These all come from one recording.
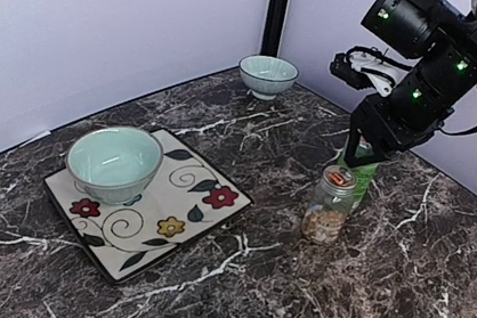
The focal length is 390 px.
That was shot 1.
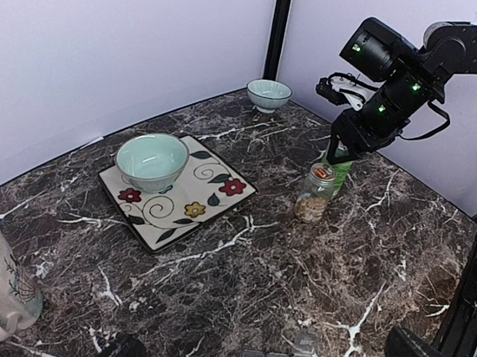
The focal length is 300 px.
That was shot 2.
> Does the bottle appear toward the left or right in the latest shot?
right
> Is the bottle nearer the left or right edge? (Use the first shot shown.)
right
